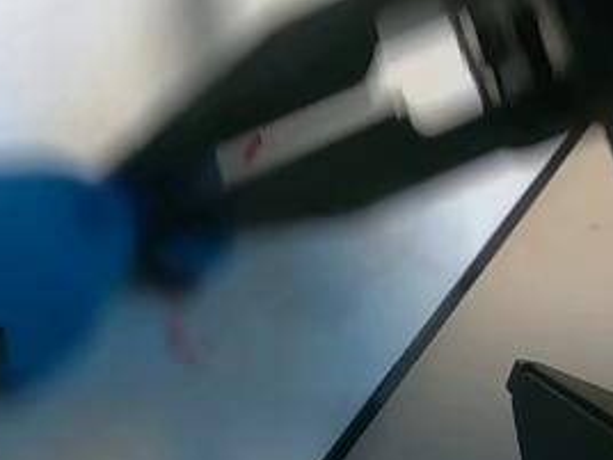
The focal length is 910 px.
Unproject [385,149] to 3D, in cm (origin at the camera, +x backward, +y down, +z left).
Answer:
(-16.6, -1.4, -1.3)

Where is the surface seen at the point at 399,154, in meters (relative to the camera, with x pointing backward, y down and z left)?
(-0.165, -0.013, -0.016)

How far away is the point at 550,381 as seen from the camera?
4.70 inches

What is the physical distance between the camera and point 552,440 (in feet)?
0.382

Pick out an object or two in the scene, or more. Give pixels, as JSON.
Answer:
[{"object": "eraser", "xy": [3, 248]}]

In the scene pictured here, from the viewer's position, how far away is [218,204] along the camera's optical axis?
0.173 meters

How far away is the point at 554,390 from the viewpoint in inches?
4.63

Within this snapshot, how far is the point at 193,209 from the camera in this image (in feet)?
0.576

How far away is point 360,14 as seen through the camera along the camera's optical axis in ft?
0.549

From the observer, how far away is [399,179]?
16.6 centimetres

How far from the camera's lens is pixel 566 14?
0.156 m
